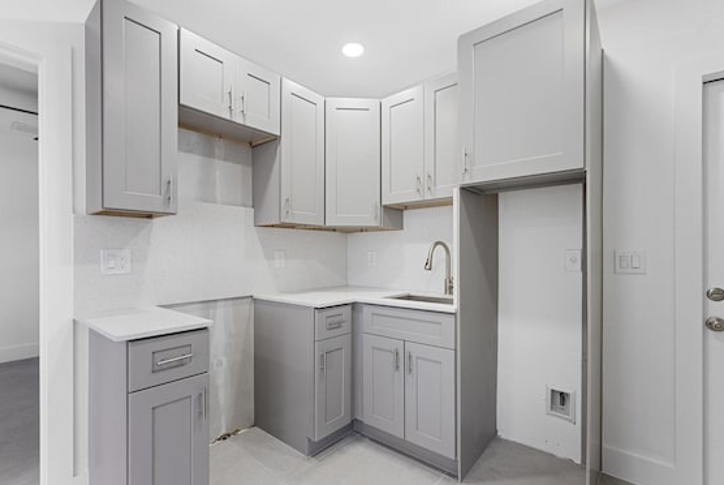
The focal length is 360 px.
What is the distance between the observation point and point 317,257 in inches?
118

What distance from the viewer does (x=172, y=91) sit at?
179 cm

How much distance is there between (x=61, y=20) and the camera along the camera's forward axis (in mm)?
1709

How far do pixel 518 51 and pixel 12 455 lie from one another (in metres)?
3.54

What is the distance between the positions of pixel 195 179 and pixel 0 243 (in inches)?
128

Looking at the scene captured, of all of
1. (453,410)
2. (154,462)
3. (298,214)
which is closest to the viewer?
(154,462)

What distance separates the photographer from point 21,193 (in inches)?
153

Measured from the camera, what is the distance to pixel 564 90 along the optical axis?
1.64 meters

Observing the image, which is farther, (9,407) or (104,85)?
(9,407)

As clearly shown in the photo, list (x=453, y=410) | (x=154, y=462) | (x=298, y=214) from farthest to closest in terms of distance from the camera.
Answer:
(x=298, y=214)
(x=453, y=410)
(x=154, y=462)

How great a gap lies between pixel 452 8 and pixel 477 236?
49.9 inches

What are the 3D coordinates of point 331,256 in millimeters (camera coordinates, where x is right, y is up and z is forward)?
(-272, -125, 3128)

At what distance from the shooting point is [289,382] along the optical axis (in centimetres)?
224

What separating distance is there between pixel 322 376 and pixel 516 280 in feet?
4.50

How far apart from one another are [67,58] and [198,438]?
188 cm

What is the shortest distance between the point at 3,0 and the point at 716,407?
380 centimetres

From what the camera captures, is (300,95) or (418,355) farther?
(300,95)

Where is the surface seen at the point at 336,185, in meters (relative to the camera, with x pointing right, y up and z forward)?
(-0.19, 0.41, 2.66)

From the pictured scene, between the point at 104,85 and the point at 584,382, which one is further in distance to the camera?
the point at 584,382

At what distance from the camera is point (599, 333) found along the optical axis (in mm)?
1975

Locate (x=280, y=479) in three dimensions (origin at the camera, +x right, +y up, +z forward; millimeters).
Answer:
(-442, -1280, 1886)

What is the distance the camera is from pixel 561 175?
1.76m

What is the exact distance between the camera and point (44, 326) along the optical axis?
1615mm
